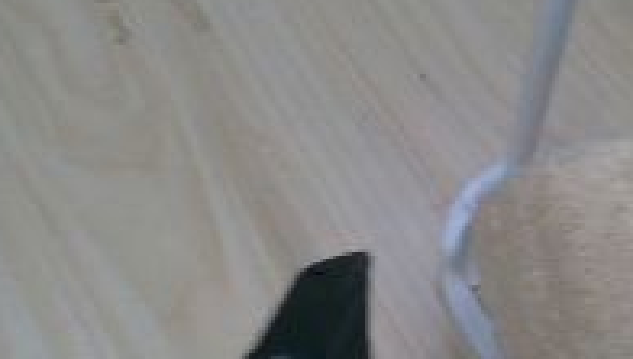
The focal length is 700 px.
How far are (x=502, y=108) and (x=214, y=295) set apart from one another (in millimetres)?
112

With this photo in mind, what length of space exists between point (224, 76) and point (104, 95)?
0.039 m

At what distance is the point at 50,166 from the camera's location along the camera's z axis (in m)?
0.234

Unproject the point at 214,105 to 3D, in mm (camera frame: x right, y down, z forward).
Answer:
(-32, -24, 243)

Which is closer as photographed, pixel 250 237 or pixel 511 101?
pixel 250 237

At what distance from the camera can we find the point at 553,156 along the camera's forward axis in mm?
152

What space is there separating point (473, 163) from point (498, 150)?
1.0 centimetres

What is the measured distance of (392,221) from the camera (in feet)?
0.690

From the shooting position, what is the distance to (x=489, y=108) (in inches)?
9.22

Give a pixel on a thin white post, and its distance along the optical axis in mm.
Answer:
[557,14], 151 mm

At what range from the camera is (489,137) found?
0.227m

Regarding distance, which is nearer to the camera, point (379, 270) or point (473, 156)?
point (379, 270)

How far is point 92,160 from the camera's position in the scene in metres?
0.234

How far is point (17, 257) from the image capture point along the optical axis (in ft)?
0.705

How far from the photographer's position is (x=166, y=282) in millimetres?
205

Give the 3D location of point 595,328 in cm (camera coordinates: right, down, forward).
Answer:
(5.7, 3.0, 13.4)

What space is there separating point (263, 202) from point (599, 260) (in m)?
0.109

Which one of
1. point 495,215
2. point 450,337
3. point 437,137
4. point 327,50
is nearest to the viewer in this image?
point 495,215
